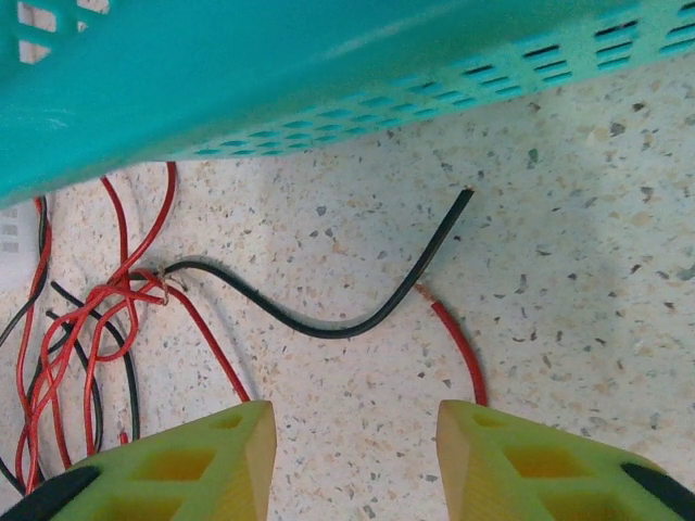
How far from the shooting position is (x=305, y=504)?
158 millimetres

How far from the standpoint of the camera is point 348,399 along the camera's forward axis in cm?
14.8

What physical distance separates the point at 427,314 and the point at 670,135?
77 millimetres

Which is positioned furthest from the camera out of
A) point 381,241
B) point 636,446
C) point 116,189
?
point 116,189

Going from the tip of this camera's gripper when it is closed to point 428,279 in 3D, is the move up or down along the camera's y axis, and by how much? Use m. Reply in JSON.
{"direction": "up", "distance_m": 0.030}

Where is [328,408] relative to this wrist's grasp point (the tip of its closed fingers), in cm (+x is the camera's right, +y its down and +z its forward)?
(-0.9, 1.7, 6.0)

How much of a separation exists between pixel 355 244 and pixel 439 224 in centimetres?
3.0

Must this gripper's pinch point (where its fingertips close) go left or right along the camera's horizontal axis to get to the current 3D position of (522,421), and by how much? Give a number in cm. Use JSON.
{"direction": "right", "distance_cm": 3.1}

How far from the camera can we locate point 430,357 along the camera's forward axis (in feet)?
0.433

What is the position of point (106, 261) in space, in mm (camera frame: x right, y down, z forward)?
(-133, -2, 231)

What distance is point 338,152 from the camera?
15.0 cm

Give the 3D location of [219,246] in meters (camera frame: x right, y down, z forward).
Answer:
(-0.055, -0.008, 0.183)

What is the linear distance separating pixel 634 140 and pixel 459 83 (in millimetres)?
52

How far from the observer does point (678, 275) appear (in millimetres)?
99

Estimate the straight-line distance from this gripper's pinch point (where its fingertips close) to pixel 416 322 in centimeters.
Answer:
4.9

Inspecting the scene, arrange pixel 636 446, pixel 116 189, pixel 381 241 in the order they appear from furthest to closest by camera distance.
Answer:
pixel 116 189
pixel 381 241
pixel 636 446

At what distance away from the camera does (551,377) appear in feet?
0.373

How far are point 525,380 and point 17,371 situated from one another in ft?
0.985

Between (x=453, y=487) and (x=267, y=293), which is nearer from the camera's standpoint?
(x=453, y=487)

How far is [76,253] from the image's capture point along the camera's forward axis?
24.9 cm

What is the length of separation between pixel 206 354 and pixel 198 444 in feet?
0.402

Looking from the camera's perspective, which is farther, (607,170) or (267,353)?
(267,353)

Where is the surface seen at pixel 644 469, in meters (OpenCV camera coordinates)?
(0.043, 0.030, 0.062)

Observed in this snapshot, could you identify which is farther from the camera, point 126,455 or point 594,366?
point 594,366

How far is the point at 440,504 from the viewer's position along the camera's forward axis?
0.130 metres

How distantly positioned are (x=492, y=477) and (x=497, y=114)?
0.098 m

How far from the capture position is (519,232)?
11.8 centimetres
